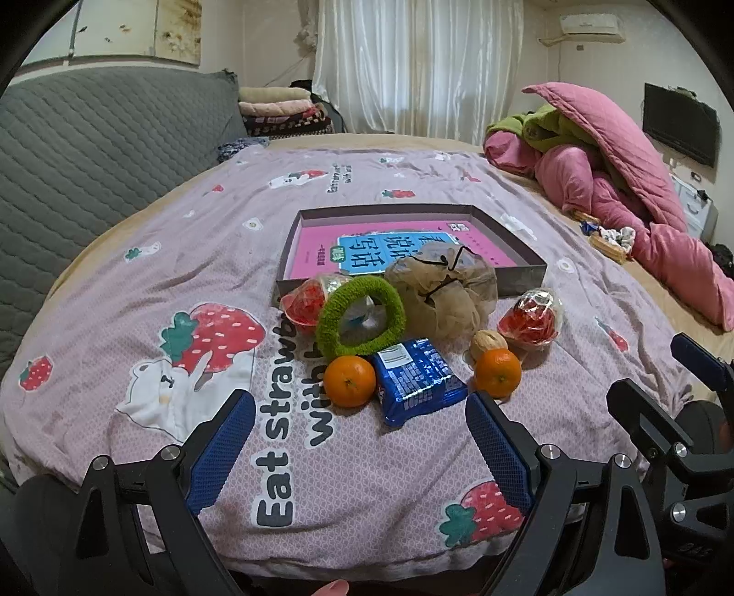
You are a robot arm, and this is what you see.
[request] Depth comparison between the lilac strawberry-print bedspread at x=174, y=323 and the orange at x=350, y=381: which is farther?
[reply] the lilac strawberry-print bedspread
[request] In this image, is the orange at x=350, y=381 narrower than 0.08 meters?
[reply] yes
